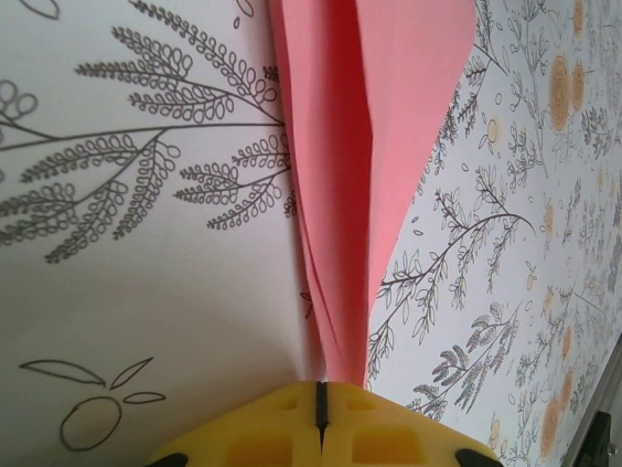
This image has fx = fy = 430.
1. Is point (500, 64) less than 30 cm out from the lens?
yes
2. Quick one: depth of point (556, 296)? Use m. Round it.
The camera is separated from point (556, 296) by 0.25 m.
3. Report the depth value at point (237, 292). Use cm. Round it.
Point (237, 292) appears at a camera distance of 8 cm.
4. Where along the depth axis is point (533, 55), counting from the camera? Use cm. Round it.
Point (533, 55) has a depth from the camera of 20 cm.
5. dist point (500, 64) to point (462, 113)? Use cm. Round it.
The real-world distance between point (500, 64) and point (462, 113) is approximately 4 cm.
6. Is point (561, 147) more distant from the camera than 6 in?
yes
